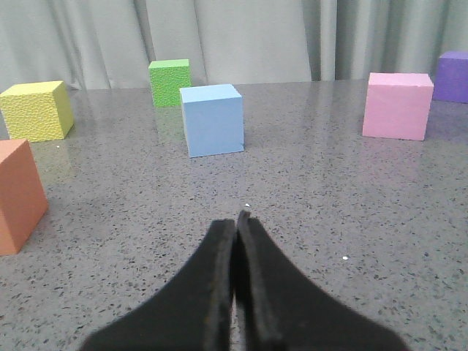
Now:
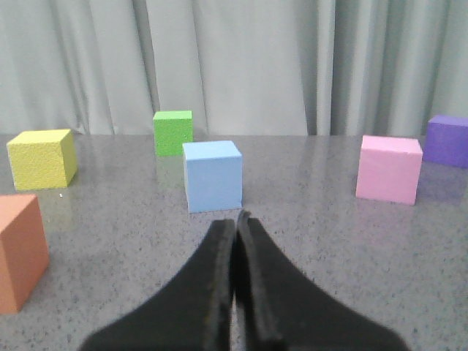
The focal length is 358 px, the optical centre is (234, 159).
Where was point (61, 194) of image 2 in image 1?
[58, 146]
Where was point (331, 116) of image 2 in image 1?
[336, 61]
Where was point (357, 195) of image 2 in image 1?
[364, 134]
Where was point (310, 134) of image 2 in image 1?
[314, 80]
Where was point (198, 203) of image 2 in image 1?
[198, 147]
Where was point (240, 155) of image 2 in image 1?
[240, 97]
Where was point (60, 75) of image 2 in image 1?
[50, 28]
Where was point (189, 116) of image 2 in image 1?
[186, 64]
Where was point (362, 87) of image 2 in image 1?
[368, 27]
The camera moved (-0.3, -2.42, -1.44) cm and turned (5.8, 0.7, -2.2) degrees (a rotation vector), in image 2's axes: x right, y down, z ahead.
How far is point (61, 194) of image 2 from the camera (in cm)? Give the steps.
Same point in image 1: (58, 146)
Lens distortion: small
Corrected for the turn = (58, 146) rotated by (-5.8, -0.7, 2.2) degrees = (52, 175)
Parallax in y = 175 - 194 = -19 px
Pixels from centre = 175 - 159 = 16 px
Depth = (focal length × move down - pixels from centre × move ahead) / parallax = (358 × (-2.42) - 16 × (-1.44)) / (-19) = (-866.36 - (-23.04)) / (-19) = -843.32 / (-19) = 44.4 cm
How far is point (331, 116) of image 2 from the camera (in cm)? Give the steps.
Same point in image 1: (336, 61)
Lens distortion: small
Corrected for the turn = (336, 61) rotated by (-5.8, -0.7, 2.2) degrees = (332, 103)
Parallax in y = 103 - 116 = -13 px
Pixels from centre = 103 - 159 = -56 px
Depth = (focal length × move down - pixels from centre × move ahead) / parallax = (358 × (-2.42) - (-56) × (-1.44)) / (-13) = (-866.36 - 80.64) / (-13) = -947 / (-13) = 72.8 cm
